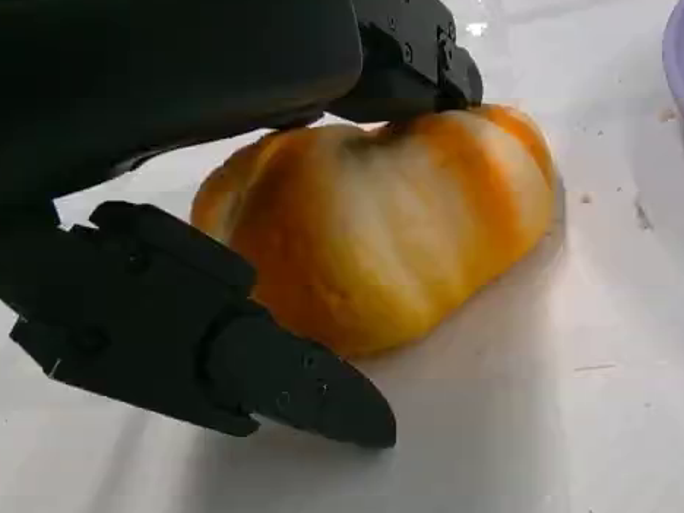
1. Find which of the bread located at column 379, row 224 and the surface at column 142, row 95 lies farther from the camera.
the bread located at column 379, row 224
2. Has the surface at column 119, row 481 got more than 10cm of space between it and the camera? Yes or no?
yes
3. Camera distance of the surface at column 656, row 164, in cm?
Depth: 16.5cm.
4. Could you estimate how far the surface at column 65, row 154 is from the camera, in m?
About 0.061m from the camera.
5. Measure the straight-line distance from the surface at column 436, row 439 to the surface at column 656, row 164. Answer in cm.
About 10.6cm.
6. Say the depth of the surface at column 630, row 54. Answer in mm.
I'd say 208mm.
